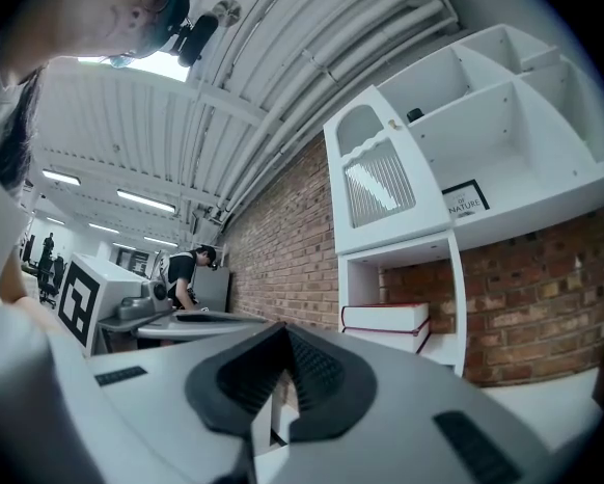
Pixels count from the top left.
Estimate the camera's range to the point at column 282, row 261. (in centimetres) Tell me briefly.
The camera is 124.1 cm from the point at column 282, row 261.

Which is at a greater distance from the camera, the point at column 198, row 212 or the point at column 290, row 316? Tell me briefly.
It would be the point at column 198, row 212.

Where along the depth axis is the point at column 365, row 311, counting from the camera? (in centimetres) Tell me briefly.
The point at column 365, row 311 sits about 32.2 cm away.

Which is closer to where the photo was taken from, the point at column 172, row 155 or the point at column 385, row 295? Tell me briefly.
Should be the point at column 385, row 295.

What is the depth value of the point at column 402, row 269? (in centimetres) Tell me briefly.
It's about 57.0 cm away.

